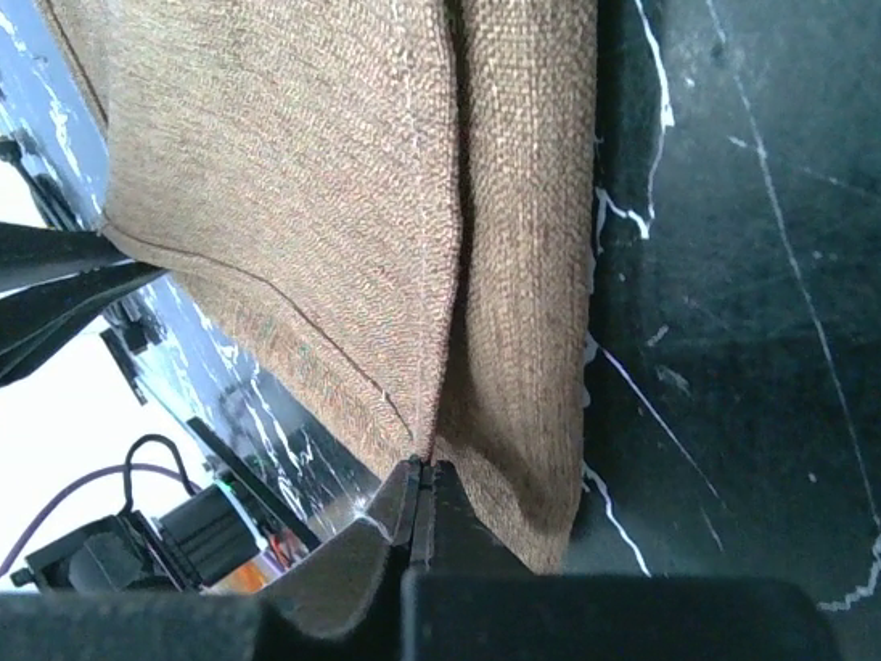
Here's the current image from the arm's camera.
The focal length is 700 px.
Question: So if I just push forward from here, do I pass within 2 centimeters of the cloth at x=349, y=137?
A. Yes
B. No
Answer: B

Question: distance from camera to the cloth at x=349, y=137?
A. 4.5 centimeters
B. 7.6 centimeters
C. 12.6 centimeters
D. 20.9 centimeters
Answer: C

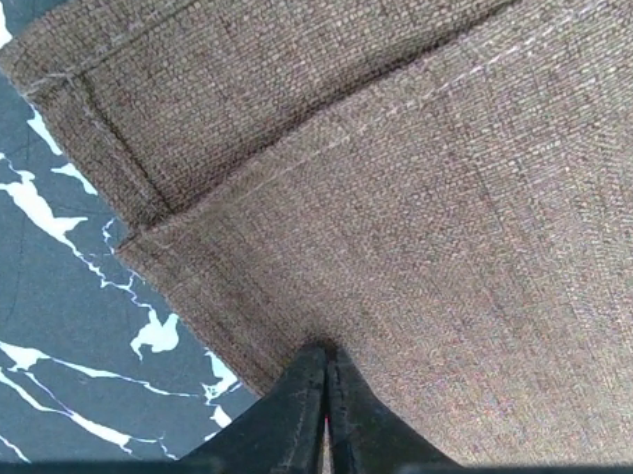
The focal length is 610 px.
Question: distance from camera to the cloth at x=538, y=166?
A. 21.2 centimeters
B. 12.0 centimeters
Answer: B

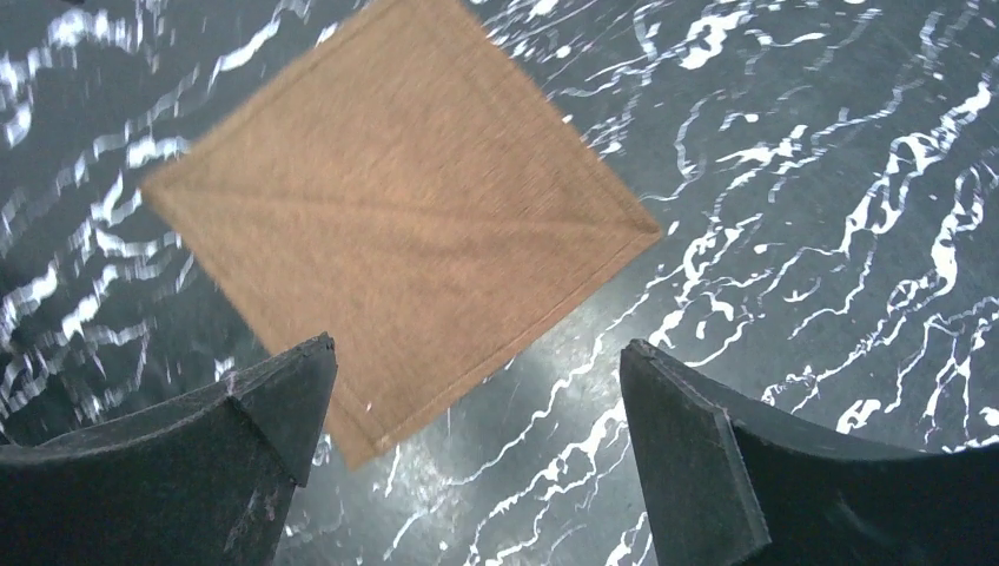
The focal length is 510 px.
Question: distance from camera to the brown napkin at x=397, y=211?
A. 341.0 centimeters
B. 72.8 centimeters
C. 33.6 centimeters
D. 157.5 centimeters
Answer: C

